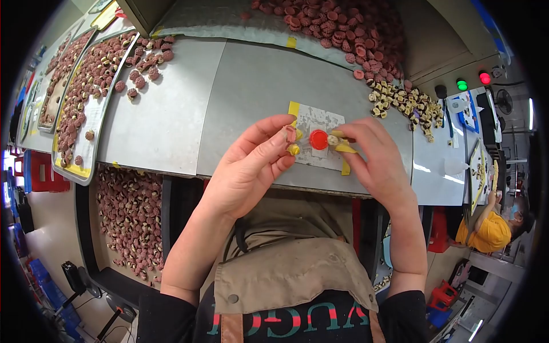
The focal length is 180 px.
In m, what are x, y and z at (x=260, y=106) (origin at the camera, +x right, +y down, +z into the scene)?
(-0.018, -0.103, 0.243)

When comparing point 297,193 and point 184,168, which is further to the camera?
point 297,193

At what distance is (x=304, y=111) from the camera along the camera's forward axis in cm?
24.9

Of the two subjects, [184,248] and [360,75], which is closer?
[184,248]

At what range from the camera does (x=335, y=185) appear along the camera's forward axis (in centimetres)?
26.6

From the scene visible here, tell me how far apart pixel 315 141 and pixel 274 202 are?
0.186 metres

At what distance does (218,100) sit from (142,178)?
13.31 inches

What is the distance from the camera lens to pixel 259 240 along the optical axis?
14.27 inches

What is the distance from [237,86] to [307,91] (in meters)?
0.108

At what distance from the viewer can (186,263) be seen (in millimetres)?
213

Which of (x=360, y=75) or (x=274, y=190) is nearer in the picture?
(x=360, y=75)

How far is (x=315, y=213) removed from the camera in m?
0.390

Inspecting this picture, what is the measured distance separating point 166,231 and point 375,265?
66.1cm

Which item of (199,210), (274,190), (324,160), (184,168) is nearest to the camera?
(199,210)

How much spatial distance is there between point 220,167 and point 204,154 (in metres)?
0.059

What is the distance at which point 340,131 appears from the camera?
198 mm

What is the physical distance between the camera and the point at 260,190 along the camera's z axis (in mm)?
225

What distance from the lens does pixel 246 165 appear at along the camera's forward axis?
179 millimetres

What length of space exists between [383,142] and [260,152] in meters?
0.142

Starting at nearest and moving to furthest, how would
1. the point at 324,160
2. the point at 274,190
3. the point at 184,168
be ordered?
the point at 184,168, the point at 324,160, the point at 274,190

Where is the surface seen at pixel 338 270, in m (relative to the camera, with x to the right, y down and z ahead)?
(0.079, 0.112, 0.177)

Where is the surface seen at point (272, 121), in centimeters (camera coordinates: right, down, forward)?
(0.0, -6.2, 19.2)

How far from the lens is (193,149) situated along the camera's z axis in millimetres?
233
